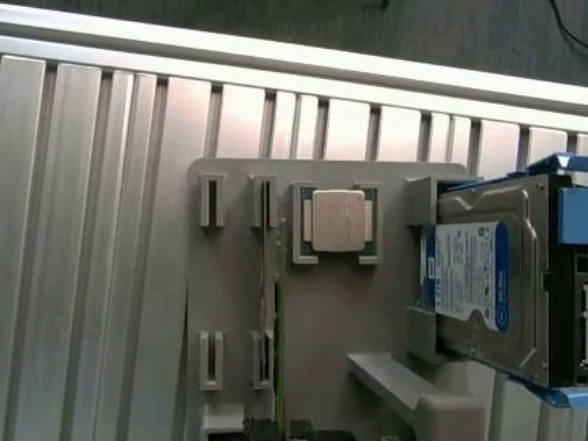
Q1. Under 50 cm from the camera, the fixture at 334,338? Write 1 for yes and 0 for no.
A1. 1

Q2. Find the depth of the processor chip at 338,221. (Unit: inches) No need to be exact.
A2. 15 in

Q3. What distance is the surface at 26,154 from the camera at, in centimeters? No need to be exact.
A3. 37 cm

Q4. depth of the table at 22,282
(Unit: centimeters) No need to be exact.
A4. 36 cm

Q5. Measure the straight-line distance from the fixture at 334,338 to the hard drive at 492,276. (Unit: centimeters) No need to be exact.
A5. 13 cm

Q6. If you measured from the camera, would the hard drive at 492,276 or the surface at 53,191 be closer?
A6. the hard drive at 492,276

